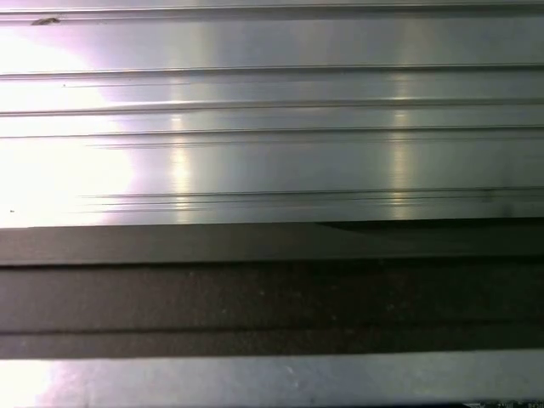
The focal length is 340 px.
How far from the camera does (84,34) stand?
0.217 metres

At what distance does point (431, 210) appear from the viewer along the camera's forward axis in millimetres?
245

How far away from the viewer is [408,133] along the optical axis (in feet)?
0.743

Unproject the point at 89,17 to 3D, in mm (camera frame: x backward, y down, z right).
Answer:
(-215, -124, -117)

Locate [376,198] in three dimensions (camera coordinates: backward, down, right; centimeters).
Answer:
(-24.1, -0.8, 7.6)

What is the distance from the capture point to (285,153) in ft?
0.749

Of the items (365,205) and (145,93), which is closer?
(145,93)

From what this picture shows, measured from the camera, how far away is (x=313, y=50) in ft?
0.712

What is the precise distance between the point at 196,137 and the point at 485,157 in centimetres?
20.1

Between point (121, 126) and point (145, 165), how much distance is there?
0.030m

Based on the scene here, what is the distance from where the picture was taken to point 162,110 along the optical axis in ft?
0.730

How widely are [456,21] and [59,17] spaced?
257 millimetres

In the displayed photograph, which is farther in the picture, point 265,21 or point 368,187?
point 368,187

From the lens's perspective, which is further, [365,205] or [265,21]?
[365,205]

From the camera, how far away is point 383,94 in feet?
0.727

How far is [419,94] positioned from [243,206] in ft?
0.459

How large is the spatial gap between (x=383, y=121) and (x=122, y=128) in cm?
17.4

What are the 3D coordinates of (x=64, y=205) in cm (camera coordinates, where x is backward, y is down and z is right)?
(-22.9, -0.3, -14.1)

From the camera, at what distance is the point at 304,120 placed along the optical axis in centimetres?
22.4

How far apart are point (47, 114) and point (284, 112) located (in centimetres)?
15.7

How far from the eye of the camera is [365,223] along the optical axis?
24.5 centimetres
